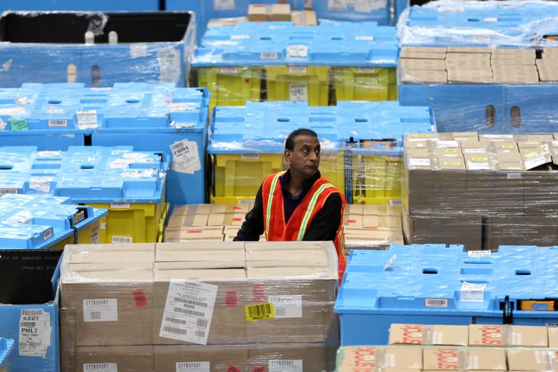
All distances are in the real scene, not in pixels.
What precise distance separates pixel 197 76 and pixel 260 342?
34.0 ft

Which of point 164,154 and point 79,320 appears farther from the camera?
point 164,154

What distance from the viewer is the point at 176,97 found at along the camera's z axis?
63.3ft

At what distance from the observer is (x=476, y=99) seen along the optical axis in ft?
65.0

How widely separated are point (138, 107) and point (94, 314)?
7.02m

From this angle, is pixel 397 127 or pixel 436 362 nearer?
pixel 436 362

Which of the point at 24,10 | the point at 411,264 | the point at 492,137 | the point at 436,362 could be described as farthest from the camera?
the point at 24,10

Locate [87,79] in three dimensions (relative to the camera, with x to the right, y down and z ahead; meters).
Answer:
(-1.83, -1.02, 21.56)

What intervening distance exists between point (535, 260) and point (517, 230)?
3.38 meters

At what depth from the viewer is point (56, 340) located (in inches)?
460

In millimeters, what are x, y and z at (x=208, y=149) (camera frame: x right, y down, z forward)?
(-564, -292, 18109)

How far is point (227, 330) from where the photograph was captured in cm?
1172

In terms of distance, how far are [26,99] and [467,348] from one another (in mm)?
9537

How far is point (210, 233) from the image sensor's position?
1720 cm

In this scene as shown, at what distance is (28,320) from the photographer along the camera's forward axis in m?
11.6

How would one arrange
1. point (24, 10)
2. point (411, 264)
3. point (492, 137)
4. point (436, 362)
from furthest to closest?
point (24, 10), point (492, 137), point (411, 264), point (436, 362)

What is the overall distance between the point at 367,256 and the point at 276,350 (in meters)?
1.73

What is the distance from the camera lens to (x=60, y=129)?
1830 centimetres

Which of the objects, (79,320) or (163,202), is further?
(163,202)

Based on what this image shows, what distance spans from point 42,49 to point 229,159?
388 cm

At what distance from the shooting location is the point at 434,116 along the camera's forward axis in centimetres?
1986

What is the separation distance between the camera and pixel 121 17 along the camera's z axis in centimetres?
2357

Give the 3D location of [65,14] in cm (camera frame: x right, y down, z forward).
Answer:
(-224, -180, 2363)
